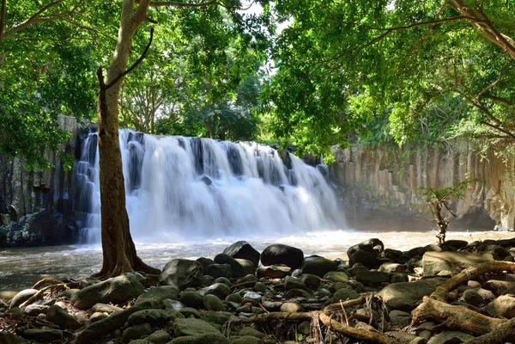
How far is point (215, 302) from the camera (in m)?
4.477
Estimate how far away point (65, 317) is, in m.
3.844
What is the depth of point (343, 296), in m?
4.277
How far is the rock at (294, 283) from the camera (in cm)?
532.4
